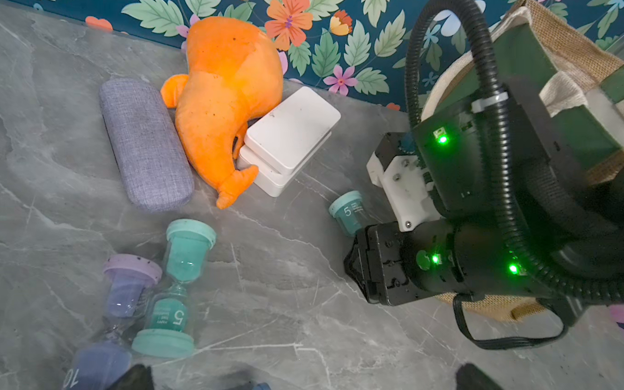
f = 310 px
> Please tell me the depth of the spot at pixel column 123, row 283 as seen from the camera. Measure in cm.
24.2 cm
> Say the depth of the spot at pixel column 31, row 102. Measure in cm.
31.6 cm
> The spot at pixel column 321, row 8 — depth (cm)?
45.7 cm
